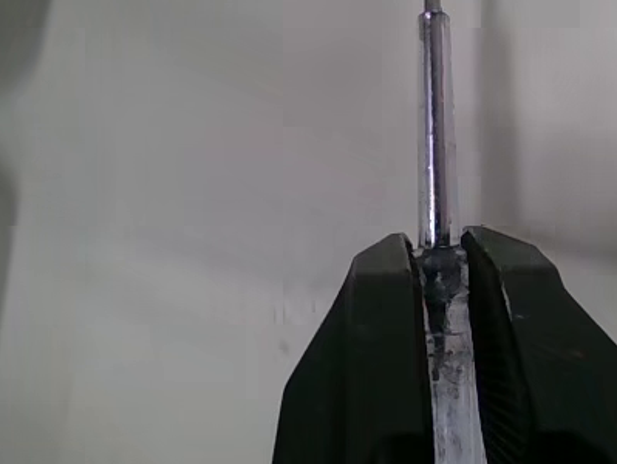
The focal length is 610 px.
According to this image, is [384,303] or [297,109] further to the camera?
[297,109]

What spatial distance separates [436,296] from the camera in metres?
0.098

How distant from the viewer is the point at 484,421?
0.084 m

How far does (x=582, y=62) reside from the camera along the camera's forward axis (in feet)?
0.339

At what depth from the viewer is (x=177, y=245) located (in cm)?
13.1

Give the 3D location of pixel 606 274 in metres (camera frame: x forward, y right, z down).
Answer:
(0.104, 0.054, 0.008)

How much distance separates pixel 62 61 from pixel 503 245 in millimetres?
102

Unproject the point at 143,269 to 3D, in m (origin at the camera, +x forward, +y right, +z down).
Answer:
(0.134, -0.035, 0.008)

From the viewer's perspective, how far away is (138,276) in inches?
5.29

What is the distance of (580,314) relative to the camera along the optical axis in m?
0.071

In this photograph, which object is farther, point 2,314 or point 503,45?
point 2,314

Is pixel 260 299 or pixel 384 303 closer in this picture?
pixel 384 303

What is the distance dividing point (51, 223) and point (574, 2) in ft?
0.383

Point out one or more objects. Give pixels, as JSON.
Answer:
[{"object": "clear-handled screwdriver", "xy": [430, 62]}]

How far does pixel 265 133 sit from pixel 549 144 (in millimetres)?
55

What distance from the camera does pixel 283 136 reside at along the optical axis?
122mm

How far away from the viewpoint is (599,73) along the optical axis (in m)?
0.103
